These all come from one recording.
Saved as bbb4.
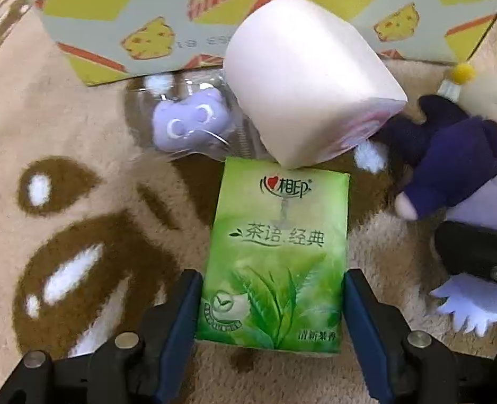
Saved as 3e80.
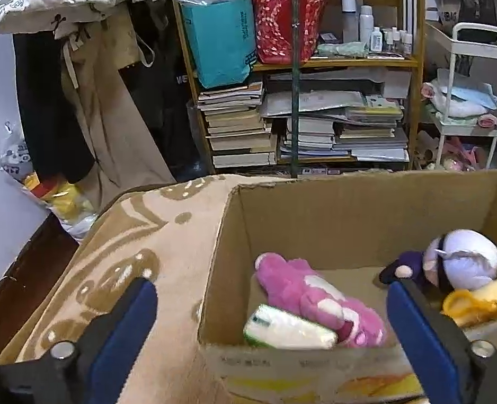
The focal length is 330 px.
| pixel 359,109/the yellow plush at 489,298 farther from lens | pixel 359,109 |
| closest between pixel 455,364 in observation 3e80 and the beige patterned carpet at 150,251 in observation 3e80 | pixel 455,364 in observation 3e80 |
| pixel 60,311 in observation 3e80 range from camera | 13.0 in |
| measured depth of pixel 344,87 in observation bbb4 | 3.4 in |
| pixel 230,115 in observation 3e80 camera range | 37.6 in |
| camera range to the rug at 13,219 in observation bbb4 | 6.0 in |
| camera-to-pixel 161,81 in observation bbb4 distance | 6.7 in |
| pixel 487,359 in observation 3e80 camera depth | 2.3 in |
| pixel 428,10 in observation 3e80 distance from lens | 30.8 in |
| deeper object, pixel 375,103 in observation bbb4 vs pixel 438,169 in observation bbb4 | pixel 438,169 in observation bbb4 |
